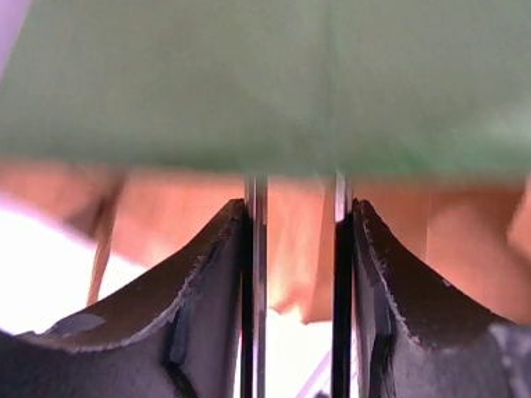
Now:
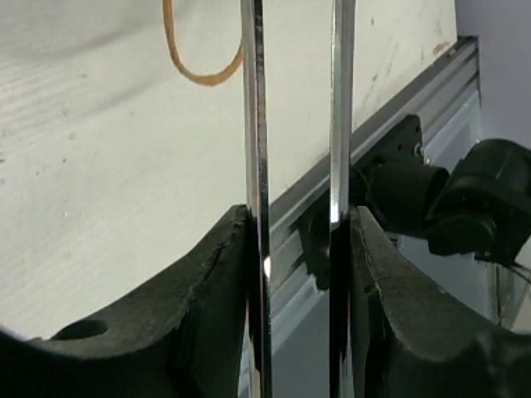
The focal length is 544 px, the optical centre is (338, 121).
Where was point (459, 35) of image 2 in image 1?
hidden
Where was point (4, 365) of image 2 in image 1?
on the gripper
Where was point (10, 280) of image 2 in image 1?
out of view
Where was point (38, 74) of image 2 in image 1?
out of view
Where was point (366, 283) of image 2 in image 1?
on the gripper
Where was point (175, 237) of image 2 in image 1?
out of view
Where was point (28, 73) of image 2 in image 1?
out of view
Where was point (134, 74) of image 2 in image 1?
out of view
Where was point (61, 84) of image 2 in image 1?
out of view
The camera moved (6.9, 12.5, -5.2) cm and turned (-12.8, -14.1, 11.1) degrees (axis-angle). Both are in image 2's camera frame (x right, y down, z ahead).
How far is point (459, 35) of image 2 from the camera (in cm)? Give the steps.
Same point in image 1: hidden, so can't triangulate
Depth ≈ 71.0 cm
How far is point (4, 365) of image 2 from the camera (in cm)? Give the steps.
Same point in image 1: it moves with the camera, so can't triangulate
Depth ≈ 3.3 cm
